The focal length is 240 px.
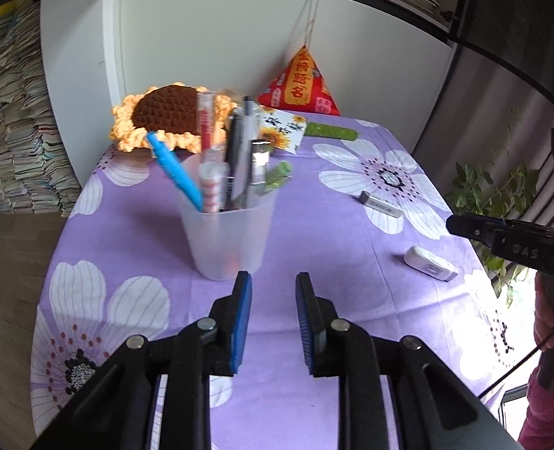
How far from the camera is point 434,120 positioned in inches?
29.30

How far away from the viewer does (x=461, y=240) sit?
0.296 m

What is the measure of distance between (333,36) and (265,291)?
2.183 ft

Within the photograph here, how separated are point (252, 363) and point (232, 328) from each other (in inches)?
4.57

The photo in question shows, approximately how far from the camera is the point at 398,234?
0.283m

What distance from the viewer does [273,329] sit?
188 millimetres

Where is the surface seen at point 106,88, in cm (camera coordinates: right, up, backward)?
(-45.5, 35.9, -43.0)

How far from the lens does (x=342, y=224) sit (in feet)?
0.916

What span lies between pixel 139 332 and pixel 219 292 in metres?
0.083

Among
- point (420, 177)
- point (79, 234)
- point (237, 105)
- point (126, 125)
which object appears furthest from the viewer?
point (420, 177)

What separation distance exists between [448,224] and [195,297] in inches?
9.46

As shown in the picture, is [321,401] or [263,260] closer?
[321,401]

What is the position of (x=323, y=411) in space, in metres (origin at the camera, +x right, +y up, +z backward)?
(0.037, -0.150, -0.146)

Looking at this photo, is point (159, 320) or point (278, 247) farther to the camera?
point (278, 247)

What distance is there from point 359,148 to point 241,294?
1.275 feet

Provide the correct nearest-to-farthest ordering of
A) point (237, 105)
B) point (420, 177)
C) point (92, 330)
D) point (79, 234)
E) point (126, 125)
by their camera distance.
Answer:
1. point (92, 330)
2. point (79, 234)
3. point (126, 125)
4. point (237, 105)
5. point (420, 177)

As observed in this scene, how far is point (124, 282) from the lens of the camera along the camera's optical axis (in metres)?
0.189

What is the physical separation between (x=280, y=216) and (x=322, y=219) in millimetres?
50

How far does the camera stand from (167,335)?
16.8 centimetres

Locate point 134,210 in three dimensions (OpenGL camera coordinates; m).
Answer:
(-0.169, 0.016, -0.246)

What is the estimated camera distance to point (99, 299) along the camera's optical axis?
171 mm

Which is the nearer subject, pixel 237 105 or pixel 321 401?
pixel 321 401

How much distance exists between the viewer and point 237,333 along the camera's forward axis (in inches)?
3.08
